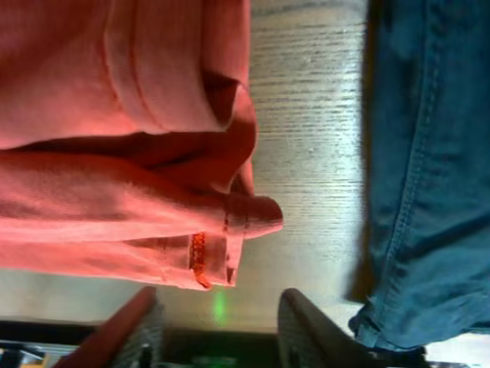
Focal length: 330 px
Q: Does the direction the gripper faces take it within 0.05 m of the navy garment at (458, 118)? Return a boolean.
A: False
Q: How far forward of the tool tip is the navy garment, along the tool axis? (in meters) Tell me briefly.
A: Approximately 0.005 m.
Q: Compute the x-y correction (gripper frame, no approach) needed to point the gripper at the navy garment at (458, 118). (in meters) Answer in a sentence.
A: It's 0.057 m to the right and 0.053 m up in the gripper's frame.
